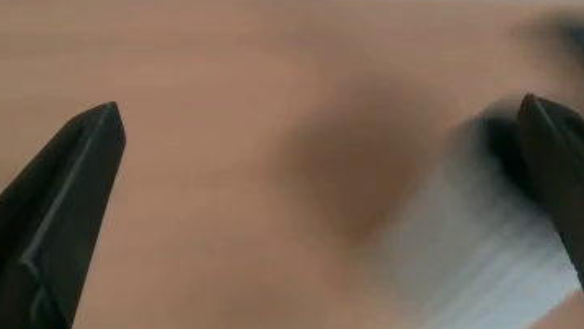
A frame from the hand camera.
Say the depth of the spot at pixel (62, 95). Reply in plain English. The distance from the camera to the spot at pixel (62, 95) is 23.8 inches.
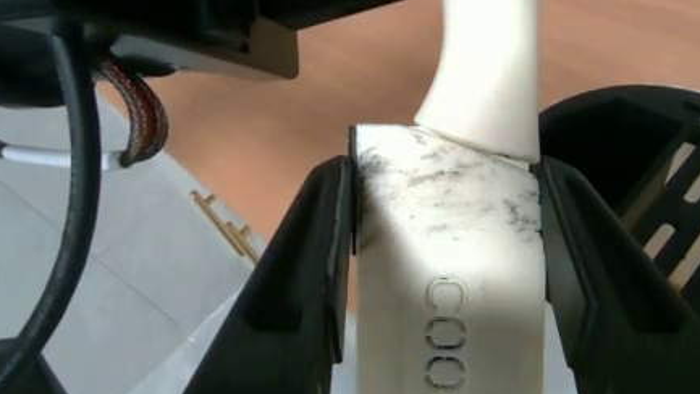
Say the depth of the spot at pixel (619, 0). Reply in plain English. The distance from the camera to the spot at pixel (619, 0) is 25.4 inches.
